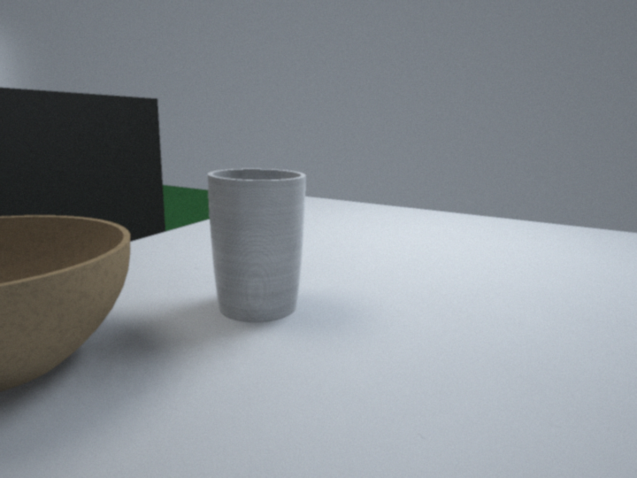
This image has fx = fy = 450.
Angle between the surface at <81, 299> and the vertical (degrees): 11
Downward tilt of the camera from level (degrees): 15
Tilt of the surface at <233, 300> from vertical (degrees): 5
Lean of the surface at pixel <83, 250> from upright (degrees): 17
